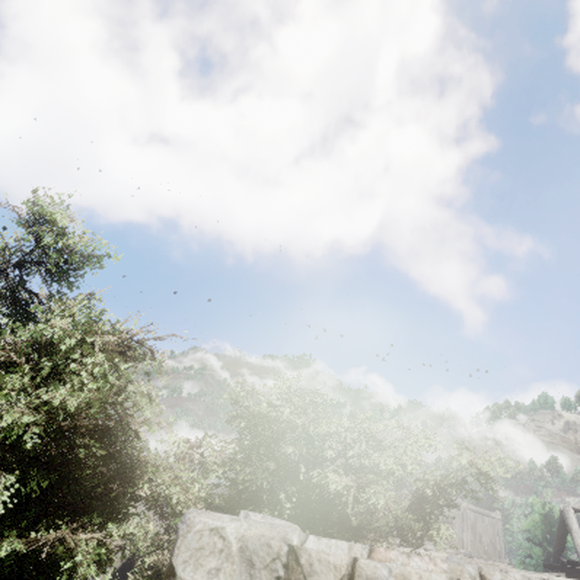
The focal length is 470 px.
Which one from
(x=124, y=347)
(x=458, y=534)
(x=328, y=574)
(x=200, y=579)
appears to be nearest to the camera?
(x=328, y=574)

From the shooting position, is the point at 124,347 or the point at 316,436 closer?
the point at 124,347

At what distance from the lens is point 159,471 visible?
667 cm

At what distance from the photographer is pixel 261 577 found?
111 inches

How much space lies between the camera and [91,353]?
577 centimetres

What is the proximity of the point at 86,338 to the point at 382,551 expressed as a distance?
4434mm

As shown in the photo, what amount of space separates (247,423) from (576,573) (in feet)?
63.3

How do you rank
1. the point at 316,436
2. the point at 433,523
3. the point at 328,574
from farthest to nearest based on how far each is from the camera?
the point at 433,523, the point at 316,436, the point at 328,574

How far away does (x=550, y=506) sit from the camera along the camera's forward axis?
31.1 metres

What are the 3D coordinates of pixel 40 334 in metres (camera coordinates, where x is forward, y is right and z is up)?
(6.11, -3.10, -0.57)

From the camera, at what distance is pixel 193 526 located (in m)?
3.09

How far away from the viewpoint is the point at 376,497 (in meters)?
9.35

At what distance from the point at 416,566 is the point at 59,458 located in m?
5.10

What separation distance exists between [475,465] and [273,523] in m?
9.71

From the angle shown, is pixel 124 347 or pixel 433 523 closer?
pixel 124 347

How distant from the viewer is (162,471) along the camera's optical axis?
23.1 ft

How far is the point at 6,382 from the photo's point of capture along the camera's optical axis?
18.8ft

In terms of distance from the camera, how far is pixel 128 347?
6.25m

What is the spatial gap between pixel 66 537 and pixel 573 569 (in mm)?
24111

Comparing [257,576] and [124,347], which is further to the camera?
[124,347]

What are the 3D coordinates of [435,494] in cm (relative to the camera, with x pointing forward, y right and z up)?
(1154, 371, -521)

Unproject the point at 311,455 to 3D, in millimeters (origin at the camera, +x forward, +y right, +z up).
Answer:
(11149, 554, -3989)

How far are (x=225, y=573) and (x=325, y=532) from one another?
944 cm
